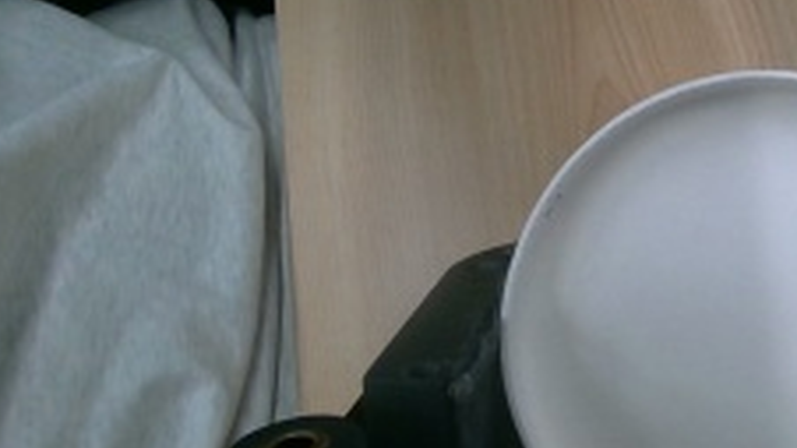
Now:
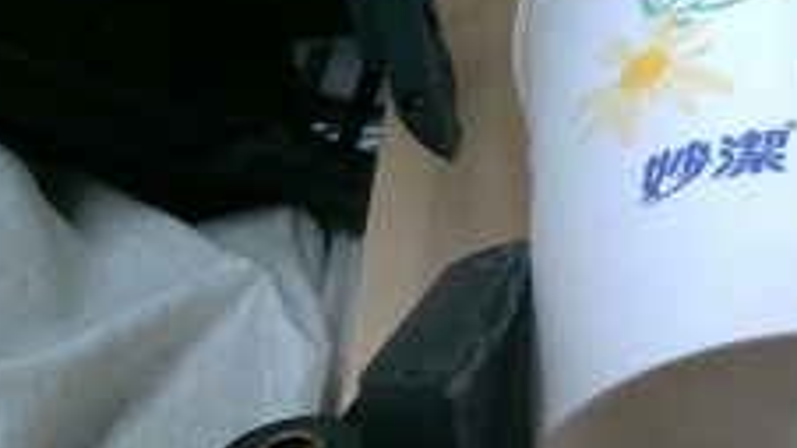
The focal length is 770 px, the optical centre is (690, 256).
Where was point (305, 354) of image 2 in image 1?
[238, 140]
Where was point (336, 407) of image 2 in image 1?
[273, 185]
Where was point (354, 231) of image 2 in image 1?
[257, 9]
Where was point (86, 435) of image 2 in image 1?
[45, 228]
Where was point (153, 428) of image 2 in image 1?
[105, 217]
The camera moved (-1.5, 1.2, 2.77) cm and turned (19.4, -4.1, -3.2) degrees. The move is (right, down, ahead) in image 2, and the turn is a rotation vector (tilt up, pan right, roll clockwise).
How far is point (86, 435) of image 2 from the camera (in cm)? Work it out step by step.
Same point in image 1: (45, 228)
Lens distortion: small
Corrected for the turn = (45, 228) rotated by (-19.4, 4.1, 3.2) degrees = (107, 455)
Disparity in x = 107 - 86 = 21 px
Pixels from centre = 107 - 690 = -583 px
Depth = (focal length × move right - pixels from centre × move ahead) / disparity = (770 × (-1.5) - (-583) × 2.77) / 21 = (-1155 - (-1614.91)) / 21 = 459.91 / 21 = 21.9 cm
